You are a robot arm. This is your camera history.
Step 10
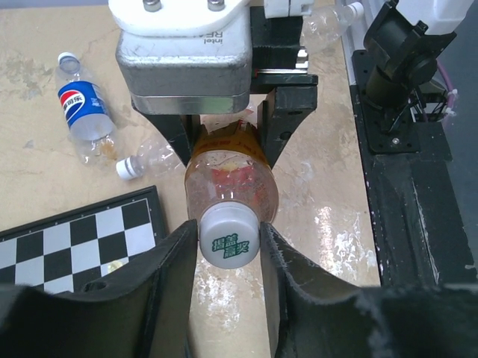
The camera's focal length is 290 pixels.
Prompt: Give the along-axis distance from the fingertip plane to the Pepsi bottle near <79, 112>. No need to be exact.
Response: 27 cm

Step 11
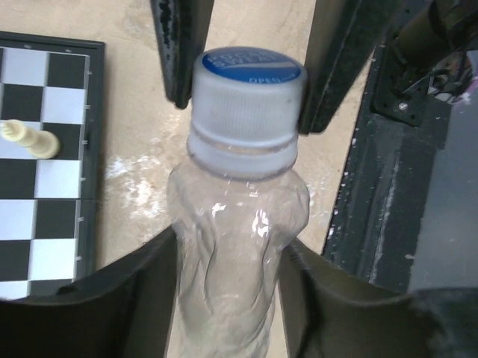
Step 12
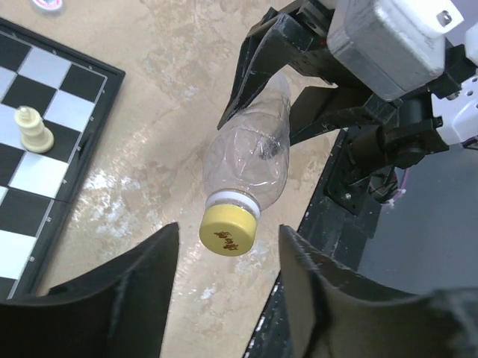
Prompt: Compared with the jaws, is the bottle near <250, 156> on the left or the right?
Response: Right

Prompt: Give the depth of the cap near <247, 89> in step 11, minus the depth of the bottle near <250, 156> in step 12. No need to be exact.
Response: -11 cm

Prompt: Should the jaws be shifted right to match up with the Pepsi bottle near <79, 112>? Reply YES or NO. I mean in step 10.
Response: NO

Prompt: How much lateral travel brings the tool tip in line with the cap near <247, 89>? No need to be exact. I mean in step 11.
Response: Right by 1 cm

